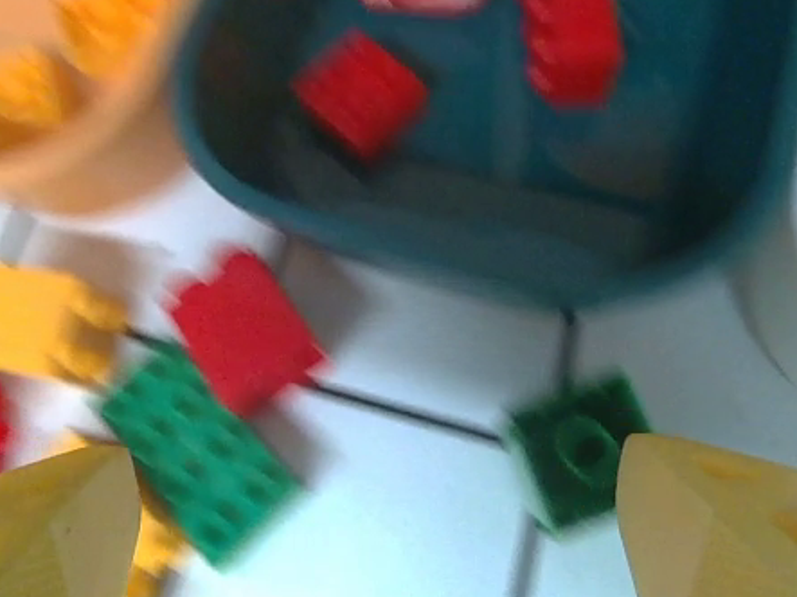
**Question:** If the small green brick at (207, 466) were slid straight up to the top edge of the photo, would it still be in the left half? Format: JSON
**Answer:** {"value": "yes"}

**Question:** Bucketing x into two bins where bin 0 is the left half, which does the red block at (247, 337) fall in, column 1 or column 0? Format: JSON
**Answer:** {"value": "column 0"}

